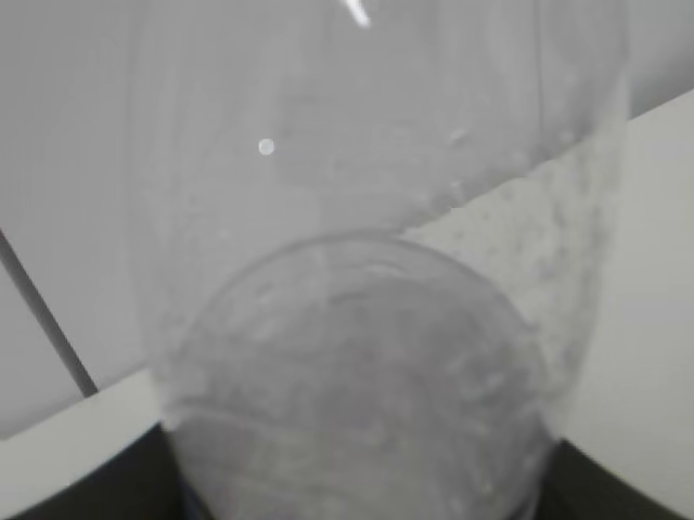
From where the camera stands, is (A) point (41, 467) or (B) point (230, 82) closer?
(A) point (41, 467)

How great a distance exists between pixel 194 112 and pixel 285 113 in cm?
6.0

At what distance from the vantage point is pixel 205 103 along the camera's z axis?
12.88 inches

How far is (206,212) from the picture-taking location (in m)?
0.34

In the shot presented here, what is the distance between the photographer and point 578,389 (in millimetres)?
239

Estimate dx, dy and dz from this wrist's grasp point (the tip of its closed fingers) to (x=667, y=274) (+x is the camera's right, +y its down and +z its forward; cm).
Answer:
(17.1, -1.8, 17.2)

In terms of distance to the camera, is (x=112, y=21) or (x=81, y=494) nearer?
(x=81, y=494)

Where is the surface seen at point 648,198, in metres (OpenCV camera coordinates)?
(0.207, -0.030, 0.369)

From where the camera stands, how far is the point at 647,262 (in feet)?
1.00

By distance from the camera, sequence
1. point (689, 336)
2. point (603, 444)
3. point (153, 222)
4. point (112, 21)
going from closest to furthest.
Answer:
point (603, 444)
point (689, 336)
point (112, 21)
point (153, 222)

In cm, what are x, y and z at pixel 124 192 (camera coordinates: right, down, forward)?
(-13.2, -3.0, 31.7)

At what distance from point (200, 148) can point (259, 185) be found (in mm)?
45

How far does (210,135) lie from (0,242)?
0.428ft

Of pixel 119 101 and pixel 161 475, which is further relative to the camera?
pixel 119 101

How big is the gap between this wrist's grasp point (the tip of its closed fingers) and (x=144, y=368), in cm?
26.5

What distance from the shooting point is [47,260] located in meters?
0.31

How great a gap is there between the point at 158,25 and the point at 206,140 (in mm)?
69

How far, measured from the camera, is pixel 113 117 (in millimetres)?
302

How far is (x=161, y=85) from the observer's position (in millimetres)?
310

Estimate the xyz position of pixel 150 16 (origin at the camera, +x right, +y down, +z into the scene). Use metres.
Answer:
(-0.108, -0.124, 0.296)

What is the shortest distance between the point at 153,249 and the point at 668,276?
0.30m

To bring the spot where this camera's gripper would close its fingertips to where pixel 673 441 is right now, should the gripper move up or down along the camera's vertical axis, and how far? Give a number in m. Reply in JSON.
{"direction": "down", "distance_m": 0.041}

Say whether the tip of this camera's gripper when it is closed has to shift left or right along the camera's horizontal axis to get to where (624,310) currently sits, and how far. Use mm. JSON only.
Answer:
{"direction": "right", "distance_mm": 139}

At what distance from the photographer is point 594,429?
0.716ft

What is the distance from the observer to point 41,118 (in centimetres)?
28.6

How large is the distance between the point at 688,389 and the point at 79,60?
331mm

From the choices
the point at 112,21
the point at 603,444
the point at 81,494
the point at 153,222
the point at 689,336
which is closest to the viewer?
the point at 81,494
